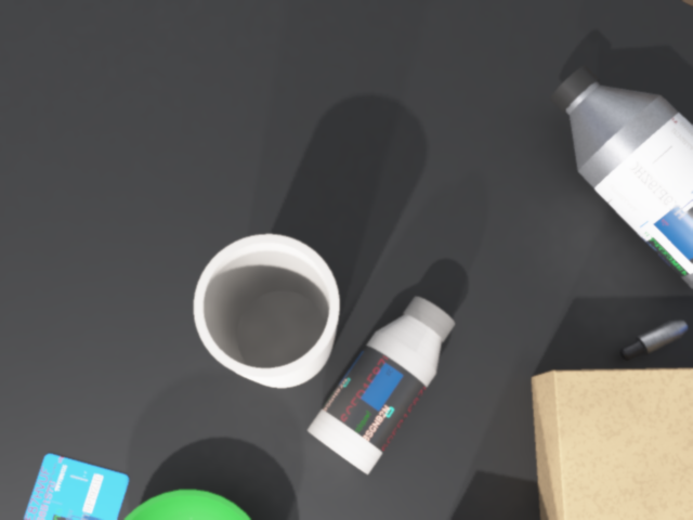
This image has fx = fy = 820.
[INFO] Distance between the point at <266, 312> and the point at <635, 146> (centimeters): 24.7
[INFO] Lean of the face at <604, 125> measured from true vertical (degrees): 44
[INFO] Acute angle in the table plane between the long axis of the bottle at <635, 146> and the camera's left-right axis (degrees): 49
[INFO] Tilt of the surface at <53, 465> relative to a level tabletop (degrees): 0
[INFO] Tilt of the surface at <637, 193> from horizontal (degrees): 57
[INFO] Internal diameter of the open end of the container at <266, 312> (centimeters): 6.3
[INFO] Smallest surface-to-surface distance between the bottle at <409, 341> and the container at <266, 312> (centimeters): 1.5
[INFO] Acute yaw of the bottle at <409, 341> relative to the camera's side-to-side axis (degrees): 55
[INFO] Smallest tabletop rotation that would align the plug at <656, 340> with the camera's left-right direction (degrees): 25
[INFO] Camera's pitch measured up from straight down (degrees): 12
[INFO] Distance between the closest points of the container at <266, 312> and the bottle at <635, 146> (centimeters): 18.0
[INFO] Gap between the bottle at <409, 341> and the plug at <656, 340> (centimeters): 10.9
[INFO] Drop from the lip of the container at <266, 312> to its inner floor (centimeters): 12.1
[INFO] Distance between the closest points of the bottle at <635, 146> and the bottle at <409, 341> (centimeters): 12.6
